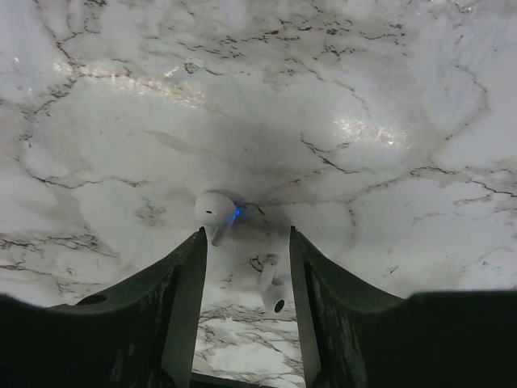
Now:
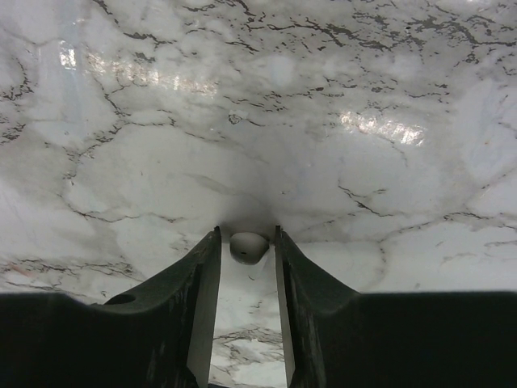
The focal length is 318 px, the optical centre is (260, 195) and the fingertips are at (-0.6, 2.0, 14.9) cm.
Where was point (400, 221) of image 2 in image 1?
[366, 178]
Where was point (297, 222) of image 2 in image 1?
[263, 183]
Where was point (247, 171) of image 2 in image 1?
[208, 126]
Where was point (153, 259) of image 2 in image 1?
[119, 229]
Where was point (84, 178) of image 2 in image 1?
[41, 139]
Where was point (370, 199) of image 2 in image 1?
[334, 154]
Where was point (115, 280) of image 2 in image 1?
[80, 254]
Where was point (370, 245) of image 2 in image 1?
[338, 206]
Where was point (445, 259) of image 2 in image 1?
[415, 220]
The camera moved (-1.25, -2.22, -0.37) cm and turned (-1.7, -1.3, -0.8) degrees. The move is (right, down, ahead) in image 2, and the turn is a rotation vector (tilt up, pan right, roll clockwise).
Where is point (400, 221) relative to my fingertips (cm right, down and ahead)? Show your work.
Match in image 1: (366, 178)
Lens distortion: small
Without the rotation = (366, 178) rotated by (1.7, 1.3, 0.8) degrees = (375, 170)
Shift in y = 170 - 221 = -51 px
Pixels from centre = 170 - 195 = -25 px
Depth = (focal length * move down - pixels from centre * move ahead) / shift = (318 * (-2.22) - (-25) * (-0.37)) / (-51) = (-705.96 - 9.25) / (-51) = -715.21 / (-51) = 14.0 cm
Right of the camera = (x - centre x) * depth / focal length = (400 - 260) * 14.0 / 318 = 6.2 cm
Down from the camera = (y - centre y) * depth / focal length = (221 - 195) * 14.0 / 318 = 1.1 cm
Offset = (right, down, depth) - fingertips = (6.2, 1.1, 14.0) - (-0.6, 2.0, 14.9) = (6.8, -0.9, -0.9) cm
Would closing now pinch that exact spot? no
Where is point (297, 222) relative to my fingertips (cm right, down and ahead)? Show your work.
Match in image 1: (263, 183)
Lens distortion: small
Without the rotation = (263, 183) rotated by (1.7, 1.3, 0.8) degrees = (270, 174)
Shift in y = 174 - 222 = -48 px
Pixels from centre = 174 - 195 = -21 px
Depth = (focal length * move down - pixels from centre * move ahead) / shift = (318 * (-2.22) - (-21) * (-0.37)) / (-48) = (-705.96 - 7.77) / (-48) = -713.73 / (-48) = 14.9 cm
Right of the camera = (x - centre x) * depth / focal length = (297 - 260) * 14.9 / 318 = 1.7 cm
Down from the camera = (y - centre y) * depth / focal length = (222 - 195) * 14.9 / 318 = 1.3 cm
Offset = (right, down, depth) - fingertips = (1.7, 1.3, 14.9) - (-0.6, 2.0, 14.9) = (2.3, -0.7, 0.0) cm
Would closing now pinch that exact spot? maybe
